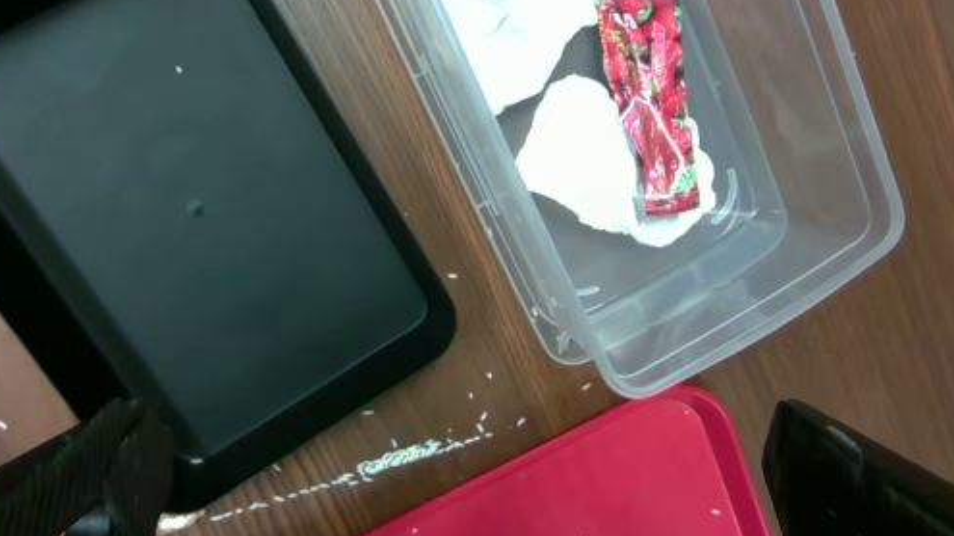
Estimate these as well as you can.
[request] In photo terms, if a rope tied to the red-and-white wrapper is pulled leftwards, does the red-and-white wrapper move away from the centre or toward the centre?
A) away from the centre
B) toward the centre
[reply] B
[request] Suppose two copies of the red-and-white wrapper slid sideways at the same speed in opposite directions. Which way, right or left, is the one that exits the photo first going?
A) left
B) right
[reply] B
